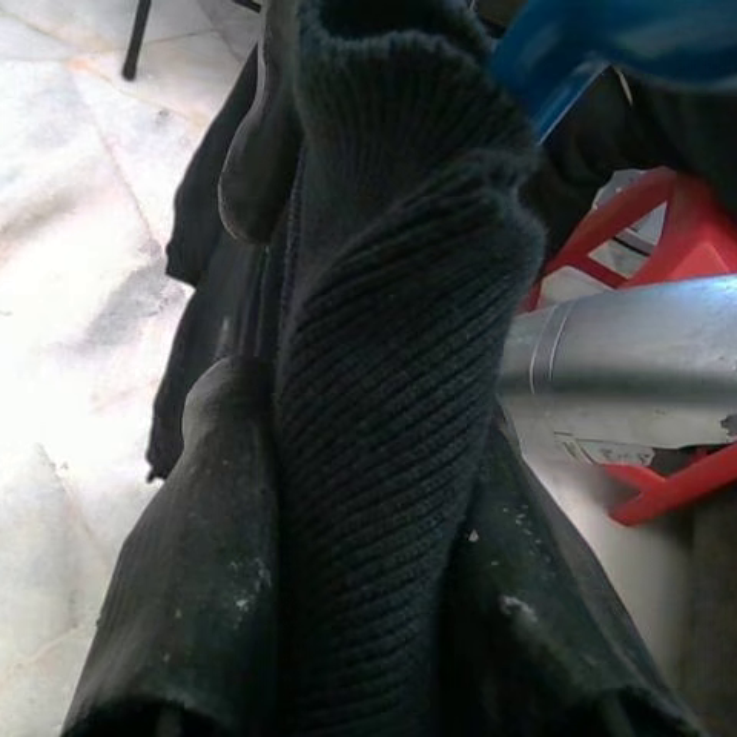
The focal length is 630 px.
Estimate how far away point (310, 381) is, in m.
0.061
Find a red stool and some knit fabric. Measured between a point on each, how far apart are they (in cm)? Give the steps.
Red stool: pixel (700, 244), depth: about 63.4 cm
Knit fabric: pixel (413, 238), depth: about 5.5 cm
Gap across the image: about 42.5 cm
Depth gap = 63.4 - 5.5 = 57.9 cm
Total distance = sqrt(gap across the image^2 + depth gap^2) = sqrt(42.5^2 + 57.9^2) = 71.8 cm
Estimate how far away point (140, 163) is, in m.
1.006
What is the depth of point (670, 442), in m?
0.316
